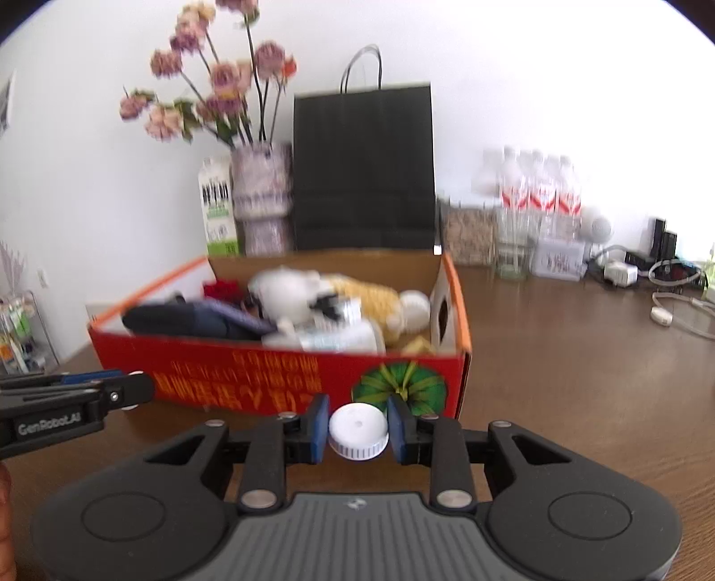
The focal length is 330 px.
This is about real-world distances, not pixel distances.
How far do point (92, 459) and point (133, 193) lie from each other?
851 millimetres

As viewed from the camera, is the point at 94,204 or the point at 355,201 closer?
the point at 355,201

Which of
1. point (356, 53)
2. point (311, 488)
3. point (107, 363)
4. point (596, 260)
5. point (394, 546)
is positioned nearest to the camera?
point (394, 546)

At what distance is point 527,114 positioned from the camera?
1.669 feet

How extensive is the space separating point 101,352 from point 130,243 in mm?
767

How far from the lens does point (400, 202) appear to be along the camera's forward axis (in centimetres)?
54.2

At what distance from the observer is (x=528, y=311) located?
0.392 meters

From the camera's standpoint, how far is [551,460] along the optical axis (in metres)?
0.068

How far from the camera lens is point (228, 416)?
0.238 meters

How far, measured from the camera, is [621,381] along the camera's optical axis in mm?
243

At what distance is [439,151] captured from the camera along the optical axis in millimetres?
587

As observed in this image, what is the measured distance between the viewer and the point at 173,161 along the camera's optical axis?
0.684 metres

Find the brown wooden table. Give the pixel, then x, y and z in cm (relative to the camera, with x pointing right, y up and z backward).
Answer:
[581,358], at (23.1, -3.7, -28.7)

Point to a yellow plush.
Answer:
(362,291)

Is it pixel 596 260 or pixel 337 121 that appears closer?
pixel 337 121

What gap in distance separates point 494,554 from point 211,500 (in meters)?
0.051

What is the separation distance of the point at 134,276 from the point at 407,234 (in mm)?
837

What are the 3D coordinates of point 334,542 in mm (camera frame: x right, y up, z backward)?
(-4, -35, -45)

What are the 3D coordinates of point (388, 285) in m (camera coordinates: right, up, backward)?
(0.037, 0.046, -0.404)
